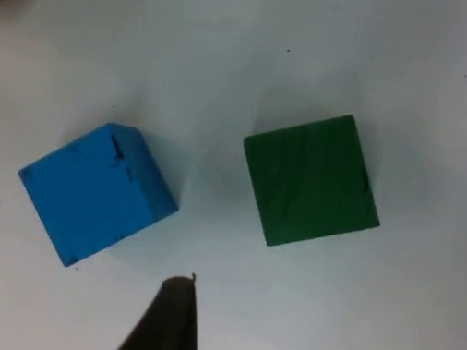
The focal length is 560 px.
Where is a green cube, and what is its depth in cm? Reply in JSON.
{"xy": [311, 180], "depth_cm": 23.9}
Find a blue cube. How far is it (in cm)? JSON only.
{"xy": [98, 194], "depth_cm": 25.3}
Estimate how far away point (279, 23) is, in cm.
29.3
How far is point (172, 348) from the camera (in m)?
0.088
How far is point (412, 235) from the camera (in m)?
0.283
